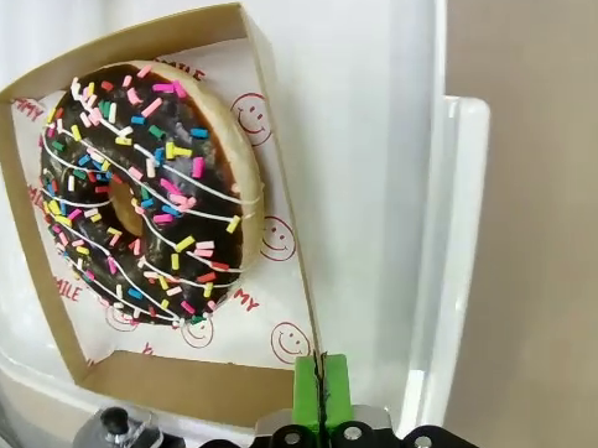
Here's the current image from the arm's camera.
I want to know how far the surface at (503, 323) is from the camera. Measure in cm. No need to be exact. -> 18
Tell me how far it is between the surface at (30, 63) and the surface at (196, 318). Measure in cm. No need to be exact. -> 17
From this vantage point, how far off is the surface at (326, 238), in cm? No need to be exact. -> 18
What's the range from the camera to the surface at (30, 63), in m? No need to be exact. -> 0.20
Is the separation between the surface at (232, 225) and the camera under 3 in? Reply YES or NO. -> NO
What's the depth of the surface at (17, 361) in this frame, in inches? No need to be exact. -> 10
